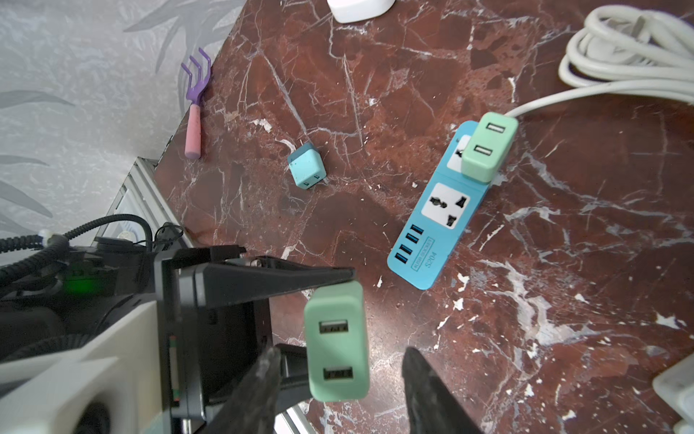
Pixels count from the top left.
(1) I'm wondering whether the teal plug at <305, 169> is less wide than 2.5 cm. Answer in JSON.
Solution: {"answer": false}
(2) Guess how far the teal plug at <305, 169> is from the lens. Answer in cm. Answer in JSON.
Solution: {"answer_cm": 33}
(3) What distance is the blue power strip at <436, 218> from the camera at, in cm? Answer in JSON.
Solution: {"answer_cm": 24}
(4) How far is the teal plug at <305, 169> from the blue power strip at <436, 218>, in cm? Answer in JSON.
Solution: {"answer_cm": 17}
